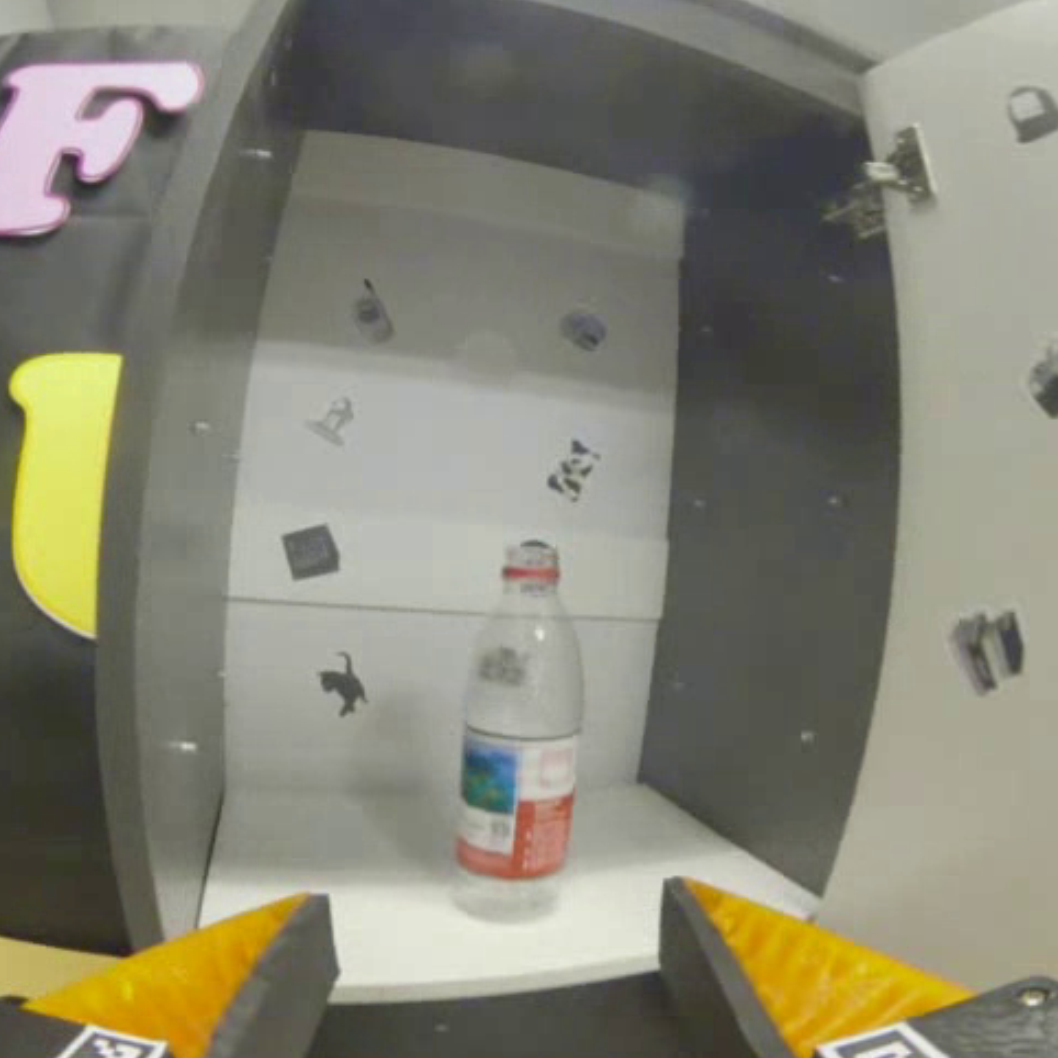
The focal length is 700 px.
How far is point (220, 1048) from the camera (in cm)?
7.6
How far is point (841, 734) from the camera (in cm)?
36.3
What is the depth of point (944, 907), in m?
0.247
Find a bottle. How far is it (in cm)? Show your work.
Pixel: (527, 648)
Opposite edges: (464, 726), (578, 733)
Apparent size = √((578 − 464)² + (733 − 726)²) = 114 px
Real size ≈ 5.7 cm
Depth = focal length × real size ÷ apparent size = 700 × 5.7 ÷ 114 = 35.0 cm
